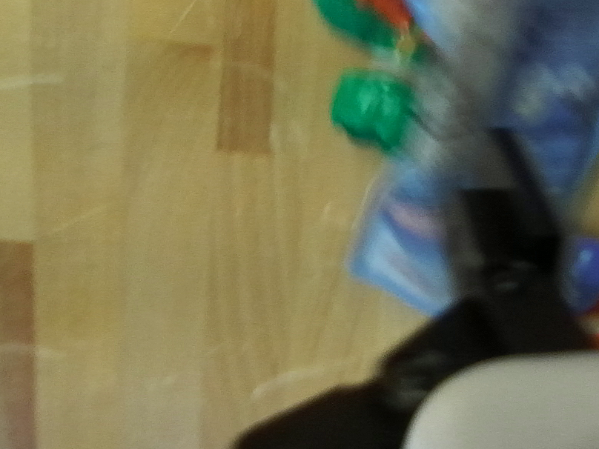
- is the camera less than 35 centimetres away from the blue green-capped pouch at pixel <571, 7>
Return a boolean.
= True
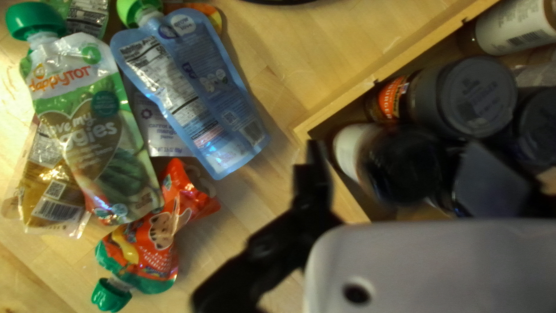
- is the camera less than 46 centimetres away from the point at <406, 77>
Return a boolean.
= True
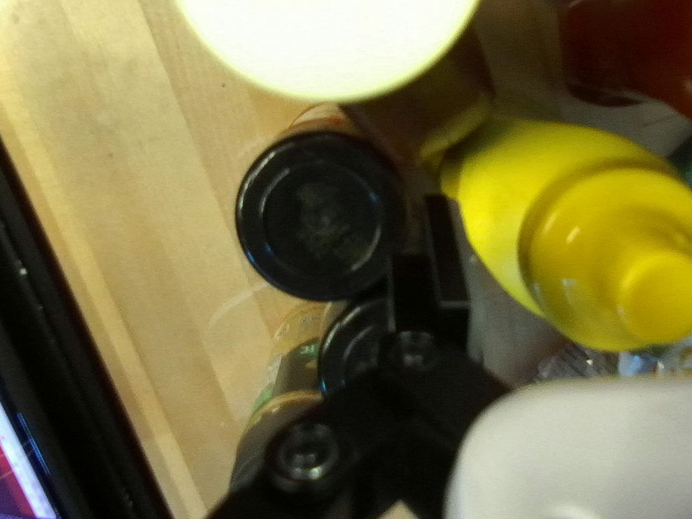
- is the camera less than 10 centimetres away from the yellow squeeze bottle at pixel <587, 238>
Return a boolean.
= False
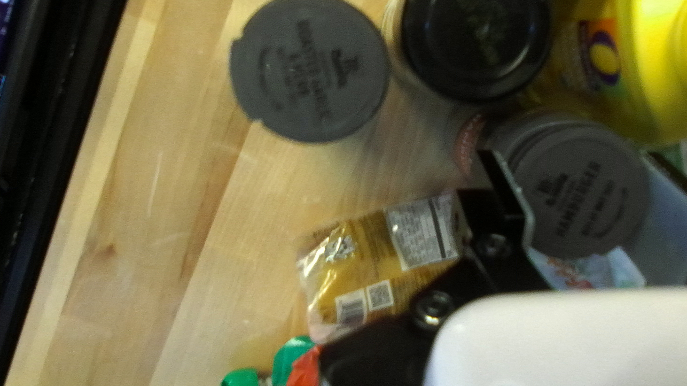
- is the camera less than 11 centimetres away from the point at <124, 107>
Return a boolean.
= False
